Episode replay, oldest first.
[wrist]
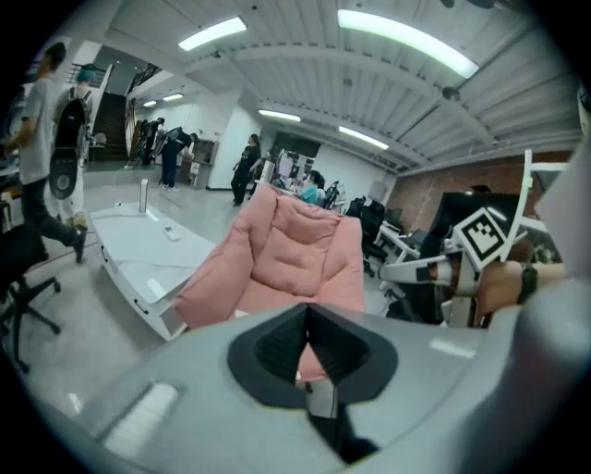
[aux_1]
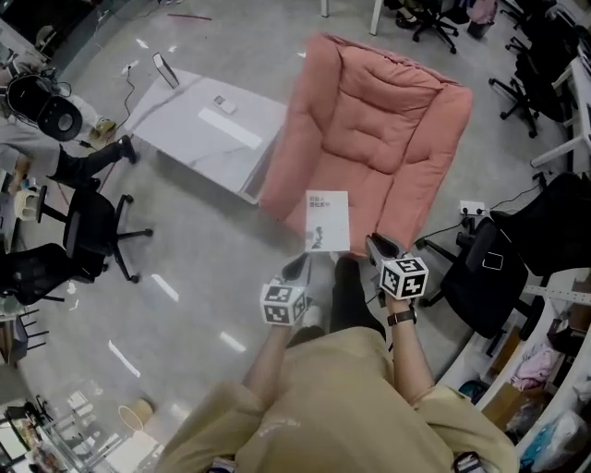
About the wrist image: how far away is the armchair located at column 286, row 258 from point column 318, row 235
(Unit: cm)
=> 21.4 centimeters
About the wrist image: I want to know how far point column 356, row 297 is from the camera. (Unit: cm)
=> 53.9 centimeters
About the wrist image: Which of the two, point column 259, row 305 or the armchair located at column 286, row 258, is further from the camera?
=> the armchair located at column 286, row 258
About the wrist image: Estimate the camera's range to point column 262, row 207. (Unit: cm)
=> 65.9 centimeters
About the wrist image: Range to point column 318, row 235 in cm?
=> 75.5 centimeters
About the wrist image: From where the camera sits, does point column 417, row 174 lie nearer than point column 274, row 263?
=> no
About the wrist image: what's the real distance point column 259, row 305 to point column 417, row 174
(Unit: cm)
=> 431.0 centimeters
